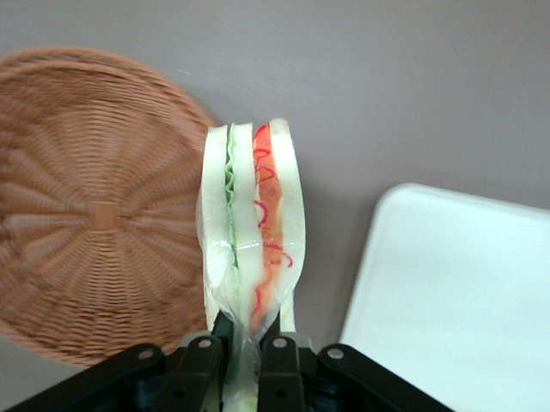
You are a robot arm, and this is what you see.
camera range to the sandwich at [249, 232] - 14 cm
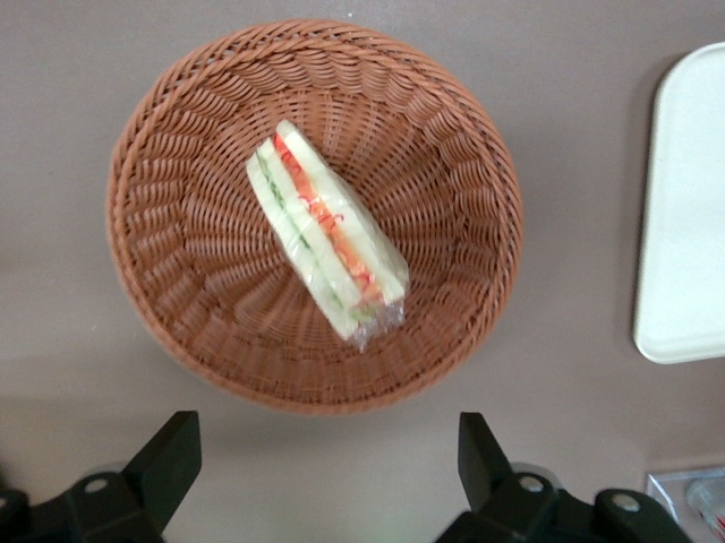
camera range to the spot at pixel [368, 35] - 25 cm
